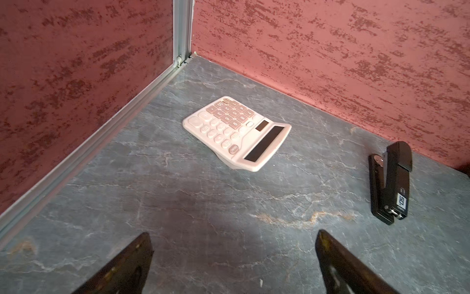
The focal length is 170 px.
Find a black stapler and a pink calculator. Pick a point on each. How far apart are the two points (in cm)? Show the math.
Black stapler: pixel (390, 183), depth ~ 27.6 cm
Pink calculator: pixel (236, 132), depth ~ 26.0 cm
Gap across the image ~ 27.1 cm
Depth gap = 27.6 - 26.0 = 1.6 cm
Straight-line distance = sqrt(gap across the image**2 + depth gap**2) = sqrt(27.1**2 + 1.6**2) = 27.1 cm
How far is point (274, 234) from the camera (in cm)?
21.0
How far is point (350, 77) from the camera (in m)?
0.39
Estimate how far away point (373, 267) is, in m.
0.22
